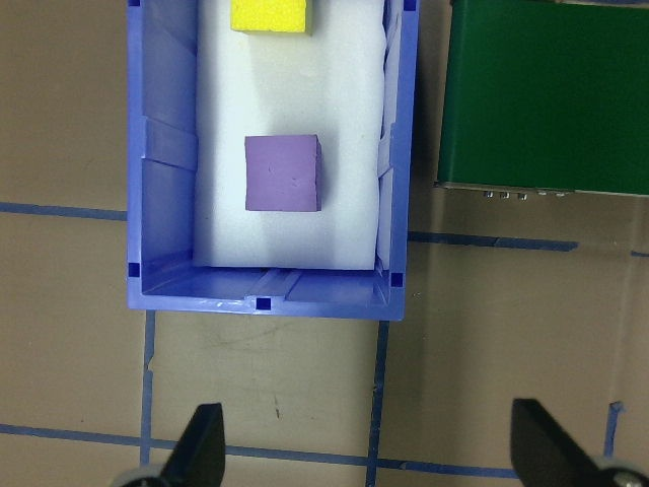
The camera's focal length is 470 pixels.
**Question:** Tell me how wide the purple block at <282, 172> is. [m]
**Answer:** The purple block at <282, 172> is roughly 0.059 meters across.

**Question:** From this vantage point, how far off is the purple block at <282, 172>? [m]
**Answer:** In this image, the depth of the purple block at <282, 172> is roughly 0.371 meters.

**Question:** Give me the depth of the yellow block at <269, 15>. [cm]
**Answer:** Measured from the camera, the yellow block at <269, 15> is 35.9 centimeters away.

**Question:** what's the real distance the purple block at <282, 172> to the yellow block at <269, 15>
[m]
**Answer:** The yellow block at <269, 15> lies at a distance from the purple block at <282, 172> of about 0.119 meters.

